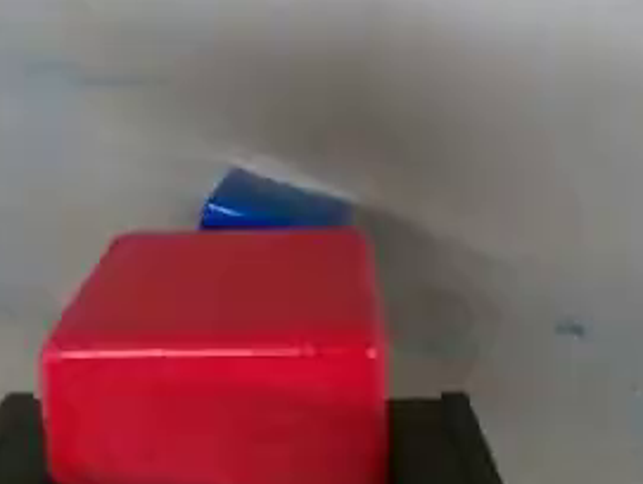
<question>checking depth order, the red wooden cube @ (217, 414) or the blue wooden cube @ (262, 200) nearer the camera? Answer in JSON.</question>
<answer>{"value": "red wooden cube"}</answer>
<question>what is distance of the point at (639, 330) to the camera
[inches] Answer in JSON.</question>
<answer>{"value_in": 9.4}</answer>
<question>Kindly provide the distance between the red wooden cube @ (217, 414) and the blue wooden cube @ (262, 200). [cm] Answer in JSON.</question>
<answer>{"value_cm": 9.8}</answer>
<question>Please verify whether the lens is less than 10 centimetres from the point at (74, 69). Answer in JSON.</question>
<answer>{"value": false}</answer>
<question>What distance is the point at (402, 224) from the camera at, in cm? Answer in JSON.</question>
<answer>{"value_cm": 23.2}</answer>
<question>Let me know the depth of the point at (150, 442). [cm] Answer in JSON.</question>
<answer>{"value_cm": 12.1}</answer>
